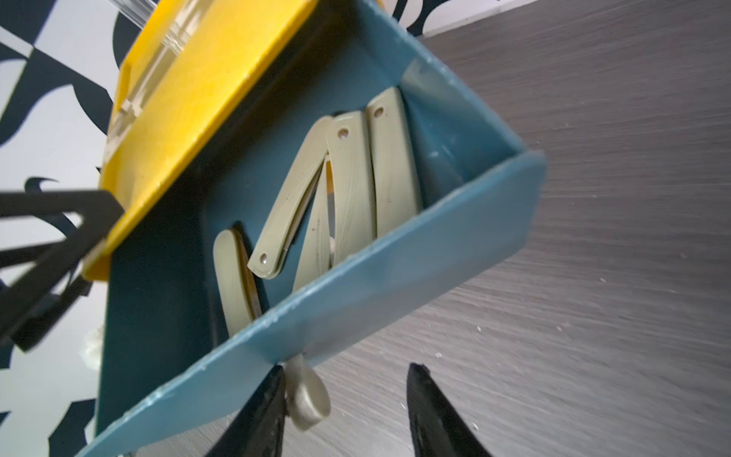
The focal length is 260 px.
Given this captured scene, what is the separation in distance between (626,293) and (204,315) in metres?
0.293

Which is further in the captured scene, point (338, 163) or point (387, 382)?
point (387, 382)

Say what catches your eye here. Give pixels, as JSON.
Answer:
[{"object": "drawer", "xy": [395, 285]}]

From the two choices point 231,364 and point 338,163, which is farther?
point 338,163

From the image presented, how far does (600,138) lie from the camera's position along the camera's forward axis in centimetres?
21.5

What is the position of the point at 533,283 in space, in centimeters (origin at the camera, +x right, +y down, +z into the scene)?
(14.9, 4.1, 21.2)

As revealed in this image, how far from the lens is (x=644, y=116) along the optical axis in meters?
0.203

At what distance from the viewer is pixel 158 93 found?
0.523 feet

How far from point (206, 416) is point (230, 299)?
5.7 cm

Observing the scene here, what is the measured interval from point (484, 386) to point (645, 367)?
10.1cm

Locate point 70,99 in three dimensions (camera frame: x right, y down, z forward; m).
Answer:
(-0.453, -0.196, 0.408)

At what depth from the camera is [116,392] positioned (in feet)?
0.394

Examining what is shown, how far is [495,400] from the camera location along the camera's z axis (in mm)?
205

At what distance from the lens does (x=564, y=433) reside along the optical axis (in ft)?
0.589

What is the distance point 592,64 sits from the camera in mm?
233

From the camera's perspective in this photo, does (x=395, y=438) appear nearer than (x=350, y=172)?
No

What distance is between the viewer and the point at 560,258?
206 millimetres

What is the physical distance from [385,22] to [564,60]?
265 millimetres
